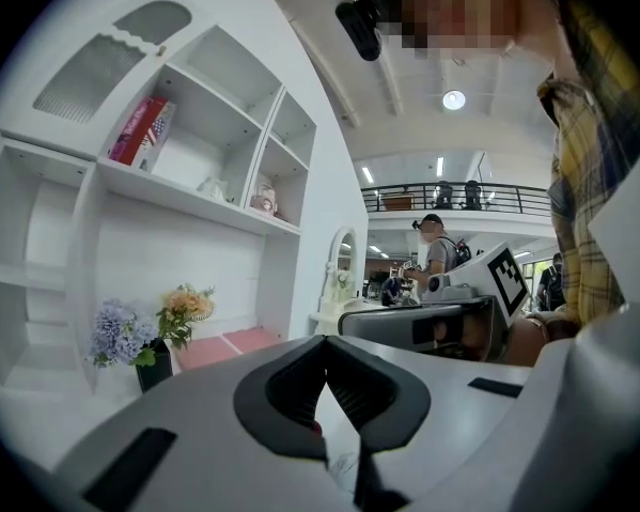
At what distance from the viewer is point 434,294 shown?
166mm

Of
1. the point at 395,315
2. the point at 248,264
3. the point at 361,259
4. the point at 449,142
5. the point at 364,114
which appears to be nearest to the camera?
the point at 395,315

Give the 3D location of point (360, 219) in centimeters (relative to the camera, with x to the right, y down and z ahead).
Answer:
(56.0, -50.4, 216.2)

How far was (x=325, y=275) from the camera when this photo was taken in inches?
53.88

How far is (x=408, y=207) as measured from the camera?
3909mm

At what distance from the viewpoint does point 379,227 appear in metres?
4.132

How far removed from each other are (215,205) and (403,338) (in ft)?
1.640

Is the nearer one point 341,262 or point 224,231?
point 224,231

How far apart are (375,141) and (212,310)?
5545 millimetres

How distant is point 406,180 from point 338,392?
5.865 metres

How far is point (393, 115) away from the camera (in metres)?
3.772

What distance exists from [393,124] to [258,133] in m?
5.424

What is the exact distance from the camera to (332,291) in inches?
53.99

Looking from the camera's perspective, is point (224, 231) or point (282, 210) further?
point (282, 210)

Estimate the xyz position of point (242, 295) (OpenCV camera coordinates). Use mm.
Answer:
(-371, 188, 711)

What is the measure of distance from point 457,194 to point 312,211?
177.10 inches

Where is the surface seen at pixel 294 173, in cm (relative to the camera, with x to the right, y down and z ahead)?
(-12.5, -40.2, 73.2)

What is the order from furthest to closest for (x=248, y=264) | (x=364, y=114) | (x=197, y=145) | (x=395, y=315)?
1. (x=364, y=114)
2. (x=248, y=264)
3. (x=197, y=145)
4. (x=395, y=315)

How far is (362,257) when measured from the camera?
7.207 ft

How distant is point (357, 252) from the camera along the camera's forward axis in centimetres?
190.1

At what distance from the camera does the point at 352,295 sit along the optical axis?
1681 mm

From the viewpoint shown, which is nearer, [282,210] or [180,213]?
[180,213]

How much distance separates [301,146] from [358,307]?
144.8 centimetres
